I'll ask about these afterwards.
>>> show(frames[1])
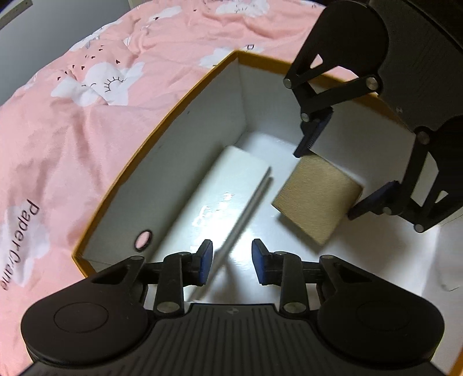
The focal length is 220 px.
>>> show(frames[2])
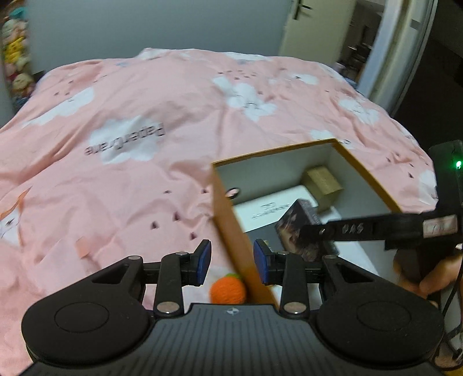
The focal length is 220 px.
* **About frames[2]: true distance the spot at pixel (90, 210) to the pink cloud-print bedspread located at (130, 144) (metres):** 0.145
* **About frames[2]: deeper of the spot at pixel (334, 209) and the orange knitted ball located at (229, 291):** spot at pixel (334, 209)
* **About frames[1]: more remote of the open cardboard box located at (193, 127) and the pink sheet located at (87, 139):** pink sheet
